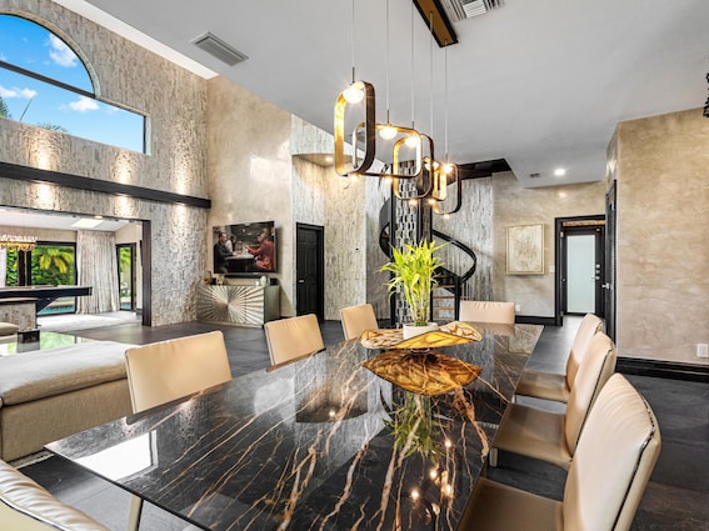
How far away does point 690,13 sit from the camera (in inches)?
88.6

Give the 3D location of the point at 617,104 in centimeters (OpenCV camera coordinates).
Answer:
(249, -153, 351)

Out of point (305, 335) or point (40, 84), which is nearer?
point (305, 335)

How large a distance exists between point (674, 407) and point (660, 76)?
2.72 meters

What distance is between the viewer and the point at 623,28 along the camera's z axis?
240 cm

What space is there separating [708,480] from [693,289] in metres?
2.32

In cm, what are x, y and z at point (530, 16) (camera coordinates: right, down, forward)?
(110, -156, 233)

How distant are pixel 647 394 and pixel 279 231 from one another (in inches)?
257

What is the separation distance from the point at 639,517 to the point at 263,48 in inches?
138

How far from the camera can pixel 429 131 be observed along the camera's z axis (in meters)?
4.31

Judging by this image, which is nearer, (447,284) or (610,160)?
(610,160)

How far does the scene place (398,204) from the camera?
6.03 meters

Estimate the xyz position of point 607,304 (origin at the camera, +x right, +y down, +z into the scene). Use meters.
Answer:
(3.17, 0.49, 4.65)

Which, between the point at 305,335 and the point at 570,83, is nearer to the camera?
the point at 305,335

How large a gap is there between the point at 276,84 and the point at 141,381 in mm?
2653

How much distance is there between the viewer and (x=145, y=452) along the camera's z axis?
99 cm

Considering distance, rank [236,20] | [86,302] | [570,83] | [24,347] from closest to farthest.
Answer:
1. [236,20]
2. [570,83]
3. [24,347]
4. [86,302]

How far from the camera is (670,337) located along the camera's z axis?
373 centimetres

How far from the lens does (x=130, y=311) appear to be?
1075 centimetres

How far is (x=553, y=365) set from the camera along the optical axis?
4386mm

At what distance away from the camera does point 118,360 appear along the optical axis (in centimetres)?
276

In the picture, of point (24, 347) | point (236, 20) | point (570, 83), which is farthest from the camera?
point (24, 347)

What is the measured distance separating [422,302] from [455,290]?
530cm
